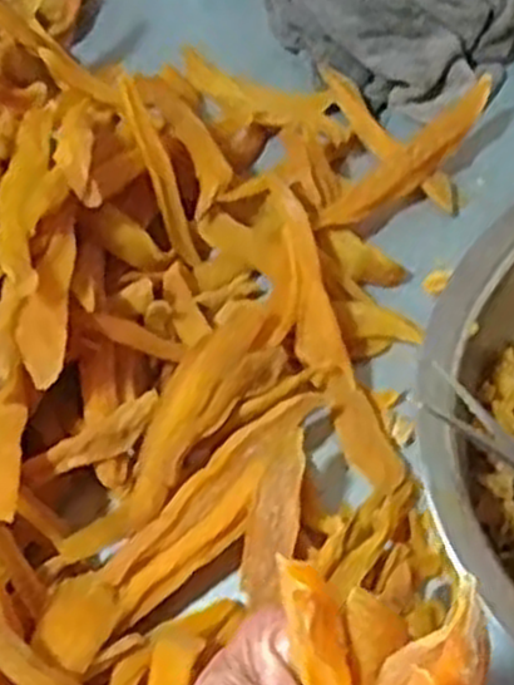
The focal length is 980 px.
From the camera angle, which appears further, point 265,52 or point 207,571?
point 265,52

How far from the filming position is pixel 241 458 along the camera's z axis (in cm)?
46.2

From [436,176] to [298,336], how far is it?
14.1cm

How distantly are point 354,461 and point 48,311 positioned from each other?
0.162m

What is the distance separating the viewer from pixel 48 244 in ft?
1.601

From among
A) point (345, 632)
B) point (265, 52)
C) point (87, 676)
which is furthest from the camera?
point (265, 52)

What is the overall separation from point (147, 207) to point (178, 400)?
13.6 cm

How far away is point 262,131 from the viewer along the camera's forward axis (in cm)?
60.9

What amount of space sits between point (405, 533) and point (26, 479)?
7.14 inches

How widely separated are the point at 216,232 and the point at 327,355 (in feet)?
0.342

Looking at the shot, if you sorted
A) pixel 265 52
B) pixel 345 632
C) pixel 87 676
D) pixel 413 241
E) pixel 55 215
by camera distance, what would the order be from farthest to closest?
pixel 265 52
pixel 413 241
pixel 55 215
pixel 87 676
pixel 345 632

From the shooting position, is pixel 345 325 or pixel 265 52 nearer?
pixel 345 325

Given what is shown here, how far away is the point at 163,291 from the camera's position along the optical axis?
1.739 ft

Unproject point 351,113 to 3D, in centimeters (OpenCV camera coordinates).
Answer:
(5.8, -13.8, 61.5)

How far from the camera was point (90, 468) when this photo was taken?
479 mm

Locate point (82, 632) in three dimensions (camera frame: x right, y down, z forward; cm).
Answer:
(-7.7, 12.7, 42.4)

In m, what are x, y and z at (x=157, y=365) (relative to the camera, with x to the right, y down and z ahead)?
(-0.053, 0.013, 0.526)

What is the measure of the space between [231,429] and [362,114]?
241 mm

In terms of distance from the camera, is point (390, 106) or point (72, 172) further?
point (390, 106)

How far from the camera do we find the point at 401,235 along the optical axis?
58.4cm

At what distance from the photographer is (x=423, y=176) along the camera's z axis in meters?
0.576

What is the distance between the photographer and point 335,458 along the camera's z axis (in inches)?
19.52

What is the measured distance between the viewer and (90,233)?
1.733 ft
